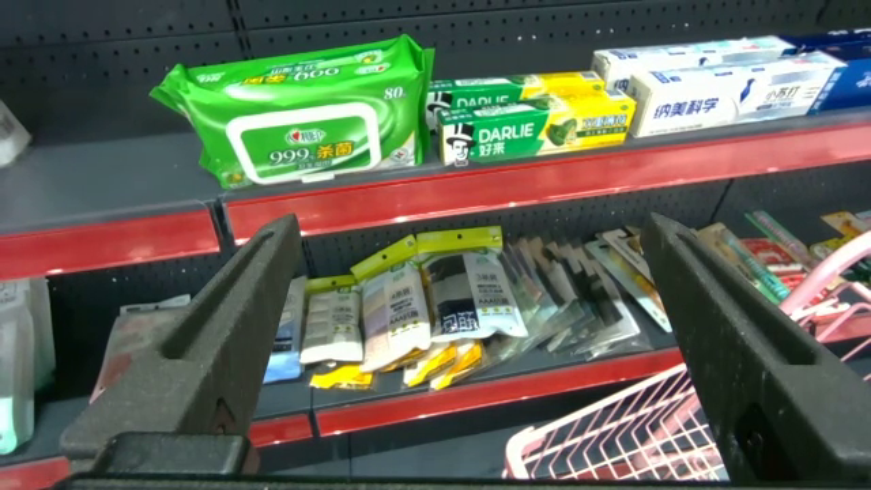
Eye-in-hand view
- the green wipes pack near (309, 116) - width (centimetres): 10.6
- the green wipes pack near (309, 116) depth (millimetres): 350
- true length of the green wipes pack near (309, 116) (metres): 0.184
